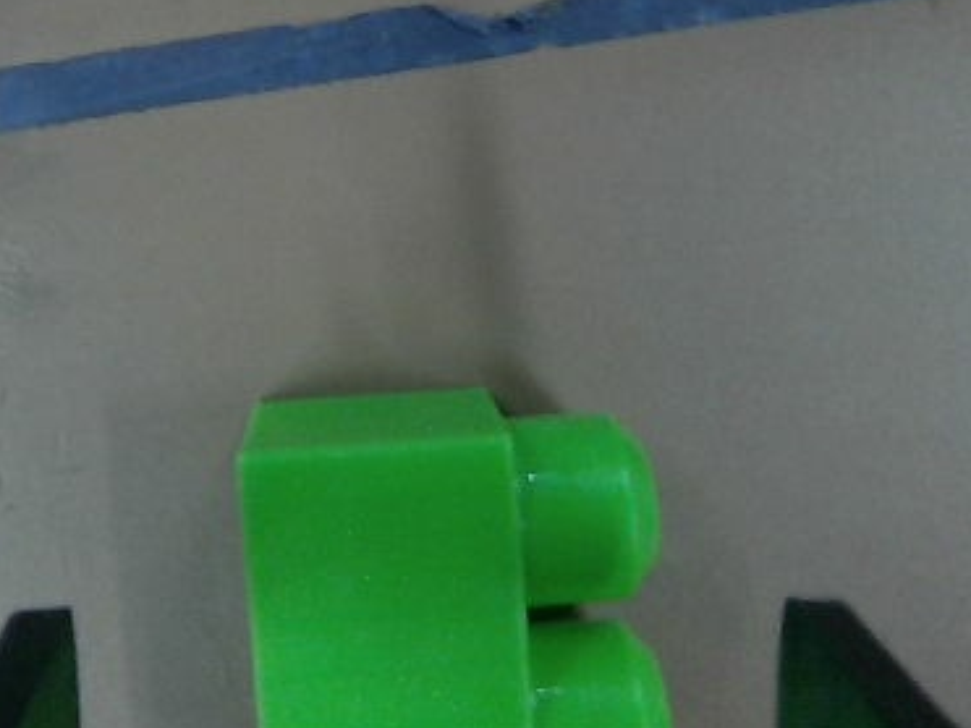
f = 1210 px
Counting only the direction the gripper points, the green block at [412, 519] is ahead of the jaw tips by 0.007 metres.
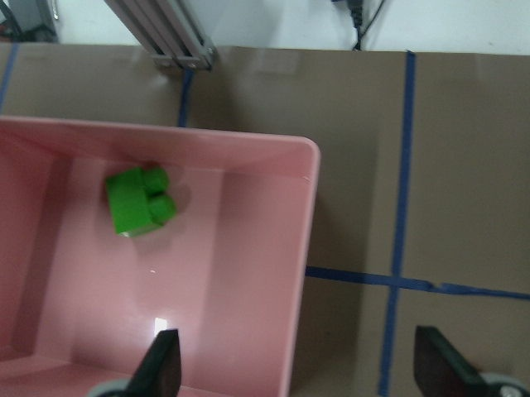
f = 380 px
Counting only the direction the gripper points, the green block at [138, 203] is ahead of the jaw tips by 0.230 metres.
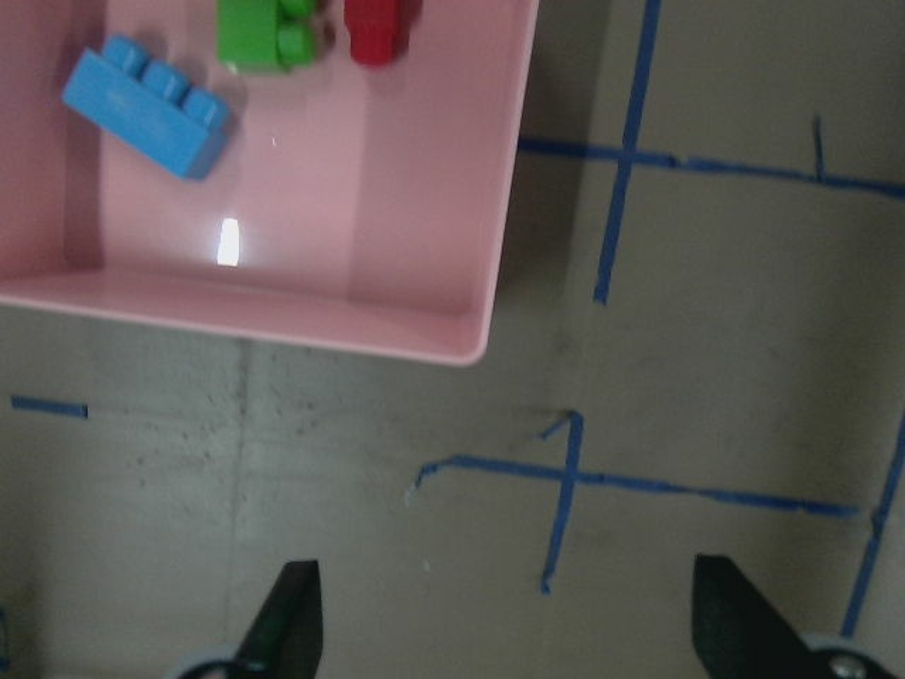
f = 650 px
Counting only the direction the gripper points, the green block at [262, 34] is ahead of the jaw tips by 0.272 metres.
